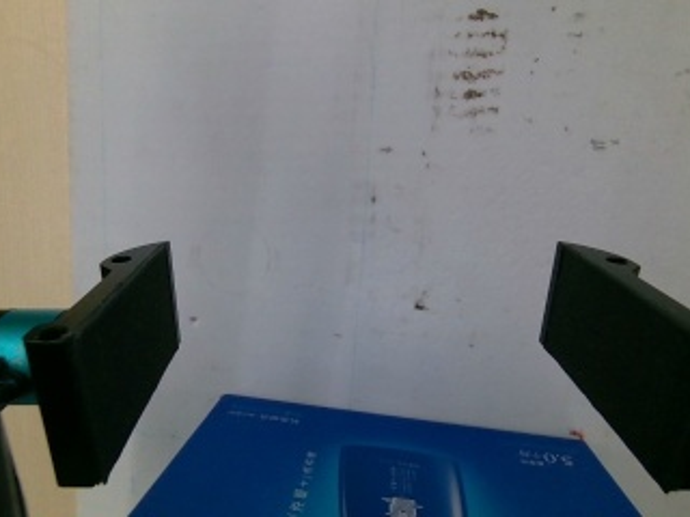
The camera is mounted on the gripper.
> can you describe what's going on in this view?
two black gripper fingers are spread open on either side of a whitish surface with some dark smudges and specks on it. a blue item with light printing on it sits at the bottom of the view, partly cut off. there's a tan strip along the left edge and a bit of shiny teal by the left finger.
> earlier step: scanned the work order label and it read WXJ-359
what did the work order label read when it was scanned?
it read WXJ-359
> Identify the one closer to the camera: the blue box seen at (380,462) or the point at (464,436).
The blue box seen at (380,462).
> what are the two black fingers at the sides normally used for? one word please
gripping
